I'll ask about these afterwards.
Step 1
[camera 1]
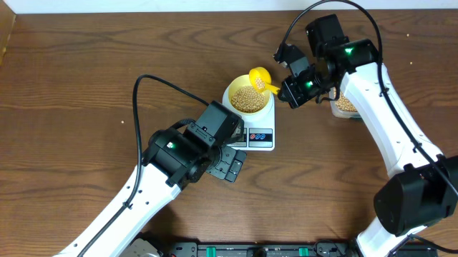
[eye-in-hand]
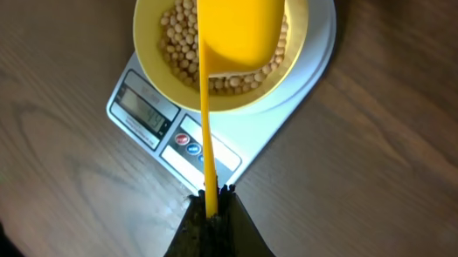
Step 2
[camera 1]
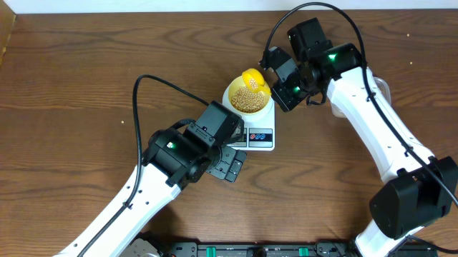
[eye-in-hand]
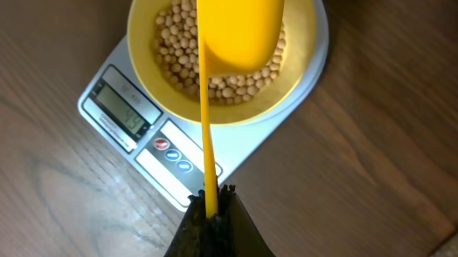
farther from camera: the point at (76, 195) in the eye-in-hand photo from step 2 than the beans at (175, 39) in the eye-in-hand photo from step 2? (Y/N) Y
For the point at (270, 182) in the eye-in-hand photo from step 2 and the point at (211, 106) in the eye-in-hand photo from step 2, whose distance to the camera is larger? I think the point at (270, 182) in the eye-in-hand photo from step 2.
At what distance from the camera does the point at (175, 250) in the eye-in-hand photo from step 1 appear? Approximately 0.065 meters.
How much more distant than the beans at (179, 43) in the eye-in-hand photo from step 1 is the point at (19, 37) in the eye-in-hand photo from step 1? About 0.108 meters.
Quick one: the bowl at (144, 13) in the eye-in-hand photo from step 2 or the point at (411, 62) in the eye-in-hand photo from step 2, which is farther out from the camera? The point at (411, 62) in the eye-in-hand photo from step 2, it's more distant.
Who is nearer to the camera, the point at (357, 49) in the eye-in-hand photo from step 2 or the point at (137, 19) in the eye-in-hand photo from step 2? Looks like the point at (137, 19) in the eye-in-hand photo from step 2.
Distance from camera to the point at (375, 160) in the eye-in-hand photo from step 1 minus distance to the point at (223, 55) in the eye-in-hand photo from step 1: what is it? Around 0.139 meters deeper.
